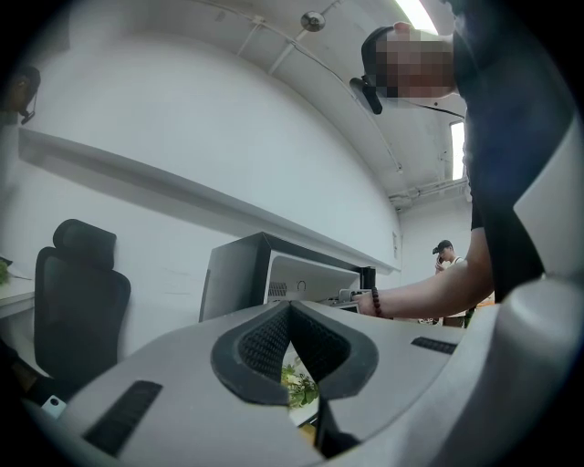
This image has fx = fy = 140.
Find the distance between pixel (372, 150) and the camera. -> about 180.4 centimeters
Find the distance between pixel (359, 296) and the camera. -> about 23.3 centimeters
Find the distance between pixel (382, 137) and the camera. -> about 148.7 centimeters
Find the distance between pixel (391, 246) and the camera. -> about 214.1 centimeters
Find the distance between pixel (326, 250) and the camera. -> about 119.4 centimeters
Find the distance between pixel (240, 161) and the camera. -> about 71.0 centimeters
